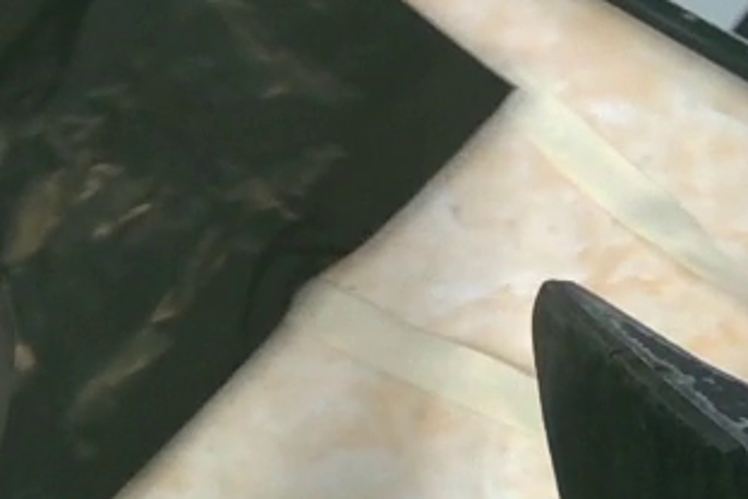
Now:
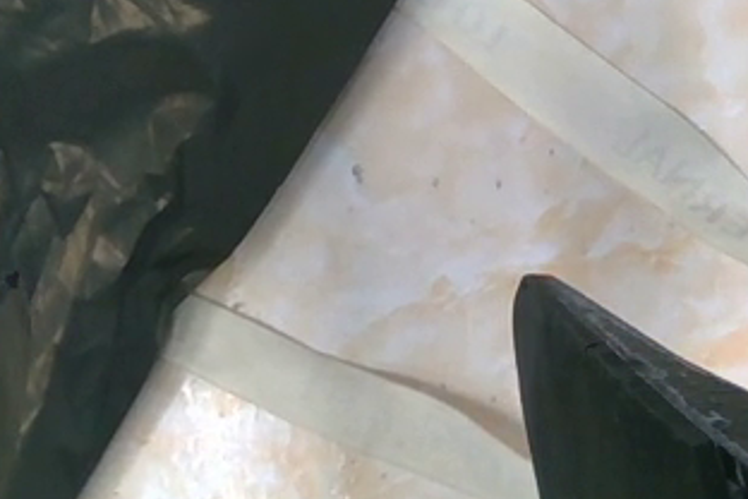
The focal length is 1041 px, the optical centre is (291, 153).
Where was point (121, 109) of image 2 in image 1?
[283, 144]
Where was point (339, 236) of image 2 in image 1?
[435, 249]
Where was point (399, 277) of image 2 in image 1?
[475, 280]
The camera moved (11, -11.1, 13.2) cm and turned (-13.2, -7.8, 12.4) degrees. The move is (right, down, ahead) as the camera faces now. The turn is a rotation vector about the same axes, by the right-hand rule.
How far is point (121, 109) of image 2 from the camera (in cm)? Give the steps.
In image 1: (283, 144)
Lens distortion: small
With the camera's turn undone = (283, 144) rotated by (13.2, 7.8, -12.4) degrees = (398, -114)
Disparity in x = 398 - 121 = 277 px
Pixels from centre = 398 - 291 = 107 px
Depth = (focal length × move right - pixels from centre × move ahead) / disparity = (1041 × 11 - 107 × 13.2) / 277 = (11451 - 1412.4) / 277 = 10038.6 / 277 = 36.2 cm
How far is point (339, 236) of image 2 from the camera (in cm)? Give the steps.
In image 1: (435, 249)
Lens distortion: small
With the camera's turn undone = (435, 249) rotated by (13.2, 7.8, -12.4) degrees = (576, -42)
Disparity in y = -42 - 236 = -278 px
Pixels from centre = -42 - 153 = -195 px
Depth = (focal length × move down - pixels from centre × move ahead) / disparity = (1041 × (-11.1) - (-195) × 13.2) / (-278) = (-11555.1 - (-2574)) / (-278) = -8981.1 / (-278) = 32.3 cm
